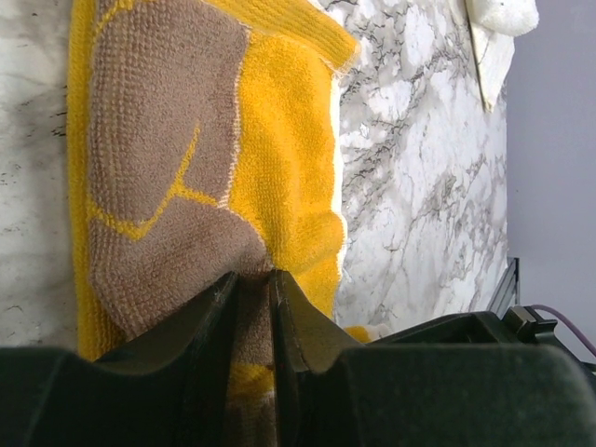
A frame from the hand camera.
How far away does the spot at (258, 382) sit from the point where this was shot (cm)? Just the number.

14.3

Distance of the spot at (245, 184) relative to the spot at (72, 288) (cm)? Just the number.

6.4

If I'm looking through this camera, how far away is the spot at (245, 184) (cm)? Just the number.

14.1

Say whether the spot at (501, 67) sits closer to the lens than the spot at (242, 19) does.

no

